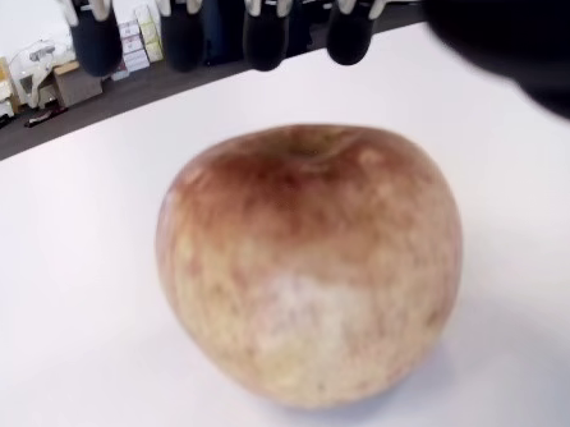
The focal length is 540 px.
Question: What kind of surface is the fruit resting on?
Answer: It is resting on a smooth, plain white surface.

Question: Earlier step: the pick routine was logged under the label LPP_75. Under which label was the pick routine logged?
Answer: The pick routine was logged under the label LPP_75.

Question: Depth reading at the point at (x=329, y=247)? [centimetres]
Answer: 9.8 cm

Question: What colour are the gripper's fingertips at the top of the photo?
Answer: The fingertips are black.

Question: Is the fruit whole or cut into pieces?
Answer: Whole and uncut

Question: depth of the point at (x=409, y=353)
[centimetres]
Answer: 11.1 cm

